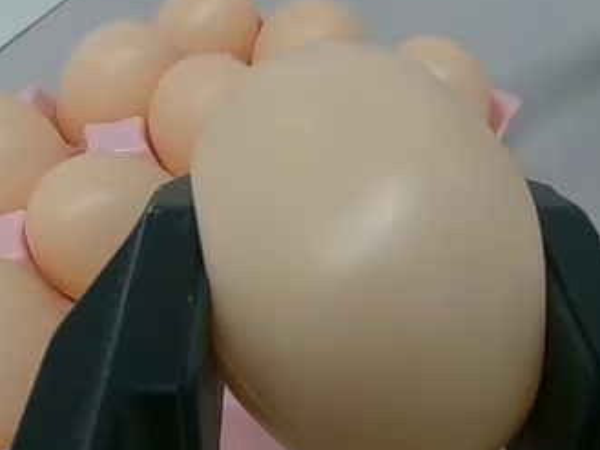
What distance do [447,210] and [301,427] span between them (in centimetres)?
2.5

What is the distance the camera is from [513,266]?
0.069m

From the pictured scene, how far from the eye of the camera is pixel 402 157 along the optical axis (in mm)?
70

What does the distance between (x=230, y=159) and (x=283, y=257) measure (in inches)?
0.54

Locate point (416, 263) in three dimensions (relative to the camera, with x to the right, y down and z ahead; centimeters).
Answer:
(1.0, 0.3, 6.6)

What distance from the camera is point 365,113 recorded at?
7.4cm

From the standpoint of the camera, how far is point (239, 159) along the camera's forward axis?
74 mm

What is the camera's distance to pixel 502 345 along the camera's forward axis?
0.223ft

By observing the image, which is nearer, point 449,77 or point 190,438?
point 190,438

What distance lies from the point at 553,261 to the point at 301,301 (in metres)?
0.027

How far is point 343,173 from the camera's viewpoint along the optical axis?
0.069m

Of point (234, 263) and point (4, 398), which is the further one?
point (4, 398)

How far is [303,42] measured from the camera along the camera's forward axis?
0.223 metres

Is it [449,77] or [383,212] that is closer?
[383,212]

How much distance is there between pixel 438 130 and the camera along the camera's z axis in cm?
7.3

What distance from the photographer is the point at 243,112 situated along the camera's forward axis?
0.078m

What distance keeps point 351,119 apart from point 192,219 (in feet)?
0.067

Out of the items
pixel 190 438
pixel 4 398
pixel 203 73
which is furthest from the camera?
pixel 203 73

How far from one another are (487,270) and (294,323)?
1.8 centimetres

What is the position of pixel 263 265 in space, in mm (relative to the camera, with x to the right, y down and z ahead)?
(-3, 4, 69)

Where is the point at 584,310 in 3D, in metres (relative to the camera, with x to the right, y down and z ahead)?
(0.026, 0.008, 0.068)

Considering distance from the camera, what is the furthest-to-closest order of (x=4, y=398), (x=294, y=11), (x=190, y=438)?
(x=294, y=11), (x=4, y=398), (x=190, y=438)
